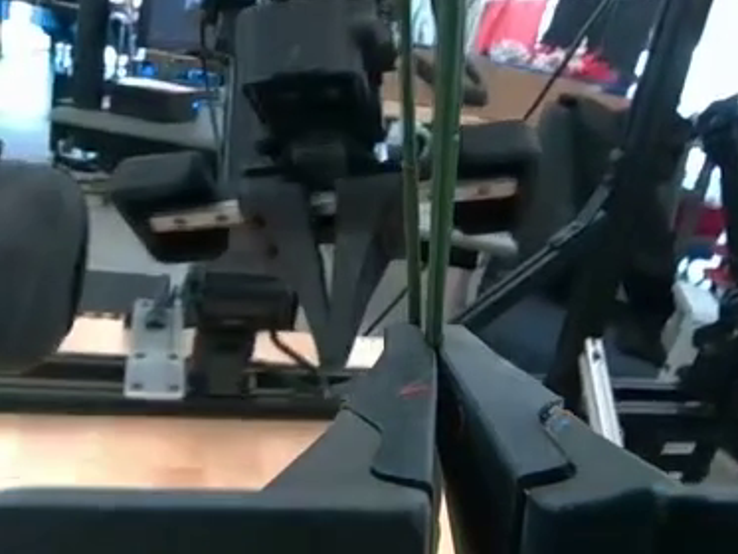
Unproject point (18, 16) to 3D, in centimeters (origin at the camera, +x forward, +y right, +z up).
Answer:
(420.8, -234.2, 174.1)

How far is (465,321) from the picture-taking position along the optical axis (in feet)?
2.091

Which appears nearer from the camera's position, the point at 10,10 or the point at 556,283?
the point at 556,283

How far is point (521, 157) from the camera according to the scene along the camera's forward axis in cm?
26.7

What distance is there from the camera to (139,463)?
1.669 feet

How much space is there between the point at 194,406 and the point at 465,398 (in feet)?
1.747

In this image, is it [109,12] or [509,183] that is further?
[109,12]

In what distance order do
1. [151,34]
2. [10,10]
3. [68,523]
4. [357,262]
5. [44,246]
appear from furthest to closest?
[10,10] > [151,34] > [357,262] > [44,246] > [68,523]

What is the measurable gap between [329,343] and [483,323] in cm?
40.8

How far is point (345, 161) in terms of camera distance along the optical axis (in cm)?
27.8

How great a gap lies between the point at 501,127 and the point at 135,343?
0.475 metres

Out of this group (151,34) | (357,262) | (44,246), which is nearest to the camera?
(44,246)

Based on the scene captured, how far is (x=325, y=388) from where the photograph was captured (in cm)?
63.8

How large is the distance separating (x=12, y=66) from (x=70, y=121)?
4.017 metres

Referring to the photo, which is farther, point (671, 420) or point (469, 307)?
point (671, 420)

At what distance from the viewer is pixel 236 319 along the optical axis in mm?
558

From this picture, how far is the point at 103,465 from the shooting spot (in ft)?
1.633

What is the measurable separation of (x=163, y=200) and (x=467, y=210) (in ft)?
0.454

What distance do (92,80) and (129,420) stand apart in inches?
27.12

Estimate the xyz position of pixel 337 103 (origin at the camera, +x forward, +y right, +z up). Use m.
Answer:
(0.261, -0.013, 0.071)

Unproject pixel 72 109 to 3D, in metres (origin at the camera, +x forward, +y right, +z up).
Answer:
(1.016, -0.475, 0.268)

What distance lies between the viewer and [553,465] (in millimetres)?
63

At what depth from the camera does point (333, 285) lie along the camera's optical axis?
0.858ft
